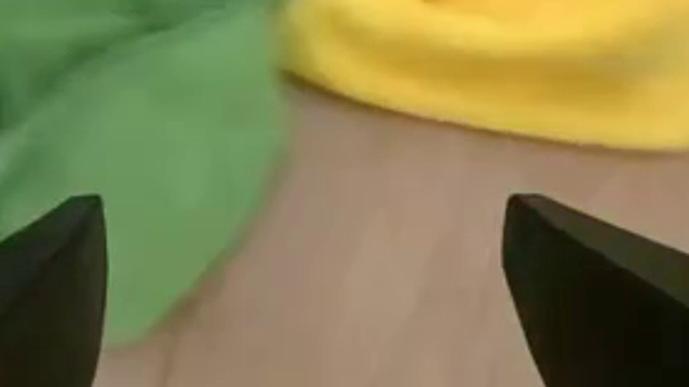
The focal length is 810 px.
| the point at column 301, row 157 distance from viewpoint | 29.8 cm |
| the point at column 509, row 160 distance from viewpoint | 31.2 cm |
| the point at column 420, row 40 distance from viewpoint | 27.7 cm |
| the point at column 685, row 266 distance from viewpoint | 9.0 cm |
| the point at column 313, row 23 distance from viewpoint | 28.3 cm |
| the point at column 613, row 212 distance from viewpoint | 31.7 cm |
